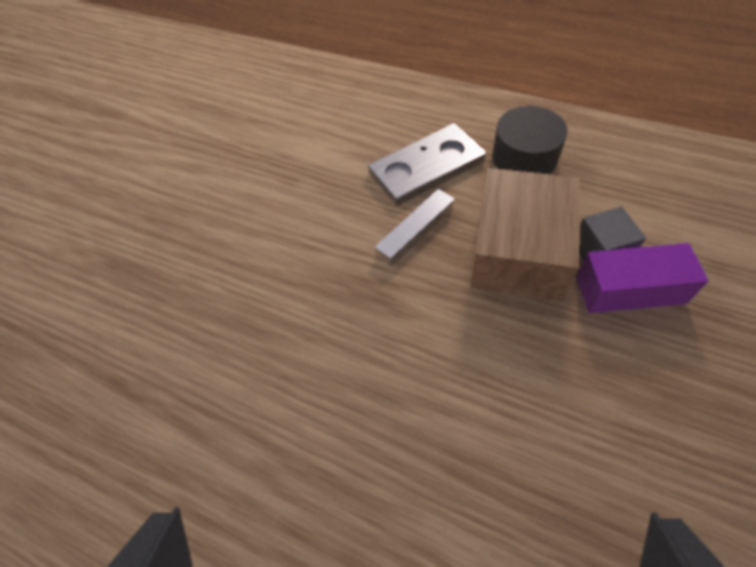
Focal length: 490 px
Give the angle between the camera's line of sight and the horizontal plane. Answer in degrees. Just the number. 58
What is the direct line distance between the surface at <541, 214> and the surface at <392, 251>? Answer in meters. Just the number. 0.097
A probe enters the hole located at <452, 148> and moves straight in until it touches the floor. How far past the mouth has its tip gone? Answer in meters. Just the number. 0.005
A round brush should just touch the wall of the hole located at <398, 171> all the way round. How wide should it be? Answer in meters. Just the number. 0.020
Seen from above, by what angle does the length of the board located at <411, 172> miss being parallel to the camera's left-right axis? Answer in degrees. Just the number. 31
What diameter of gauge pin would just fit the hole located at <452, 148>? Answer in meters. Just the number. 0.020
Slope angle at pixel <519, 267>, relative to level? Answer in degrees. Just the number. 89
